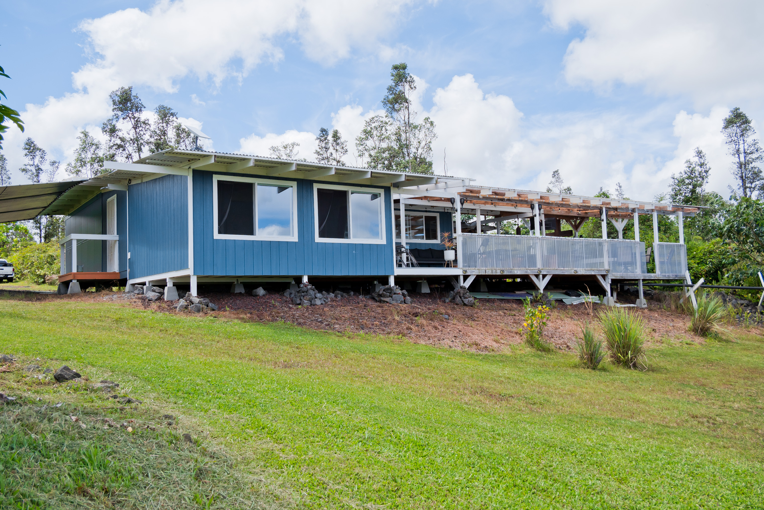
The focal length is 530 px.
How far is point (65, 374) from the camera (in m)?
5.027
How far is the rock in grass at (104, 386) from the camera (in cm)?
493.4
